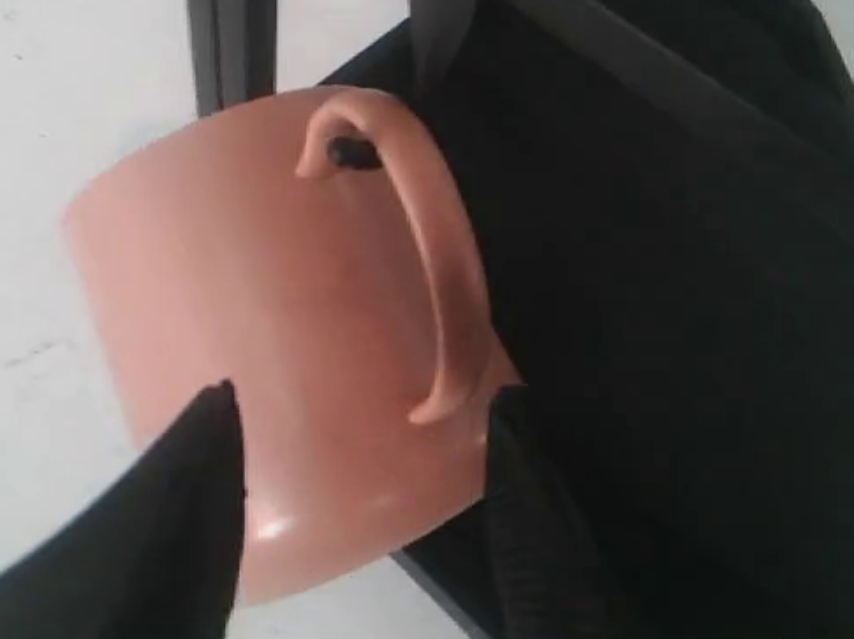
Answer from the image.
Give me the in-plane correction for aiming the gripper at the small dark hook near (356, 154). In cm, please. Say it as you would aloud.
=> left: zero centimetres and up: three centimetres
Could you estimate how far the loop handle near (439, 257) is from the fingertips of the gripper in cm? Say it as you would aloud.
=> four centimetres
